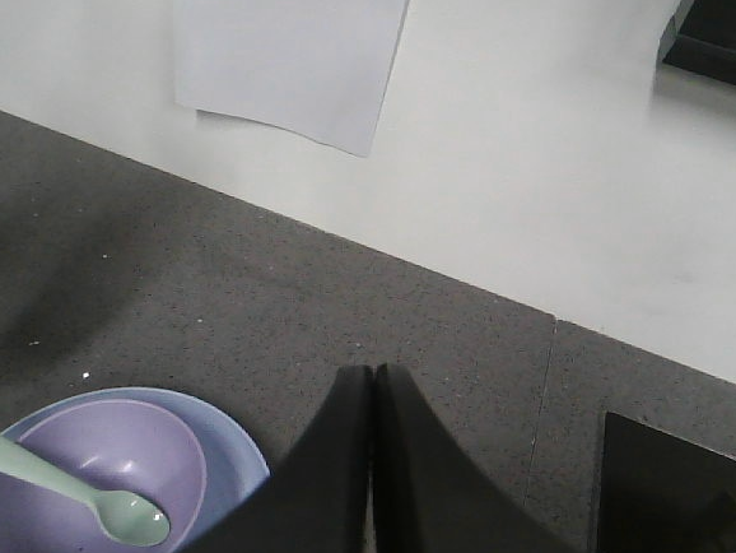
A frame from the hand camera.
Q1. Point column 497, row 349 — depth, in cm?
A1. 63 cm

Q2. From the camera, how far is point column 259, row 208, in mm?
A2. 727 mm

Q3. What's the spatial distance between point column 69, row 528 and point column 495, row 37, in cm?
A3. 49 cm

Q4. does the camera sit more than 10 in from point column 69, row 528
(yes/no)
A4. yes

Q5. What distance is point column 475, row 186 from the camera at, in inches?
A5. 24 in

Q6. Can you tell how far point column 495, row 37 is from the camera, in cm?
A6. 52 cm

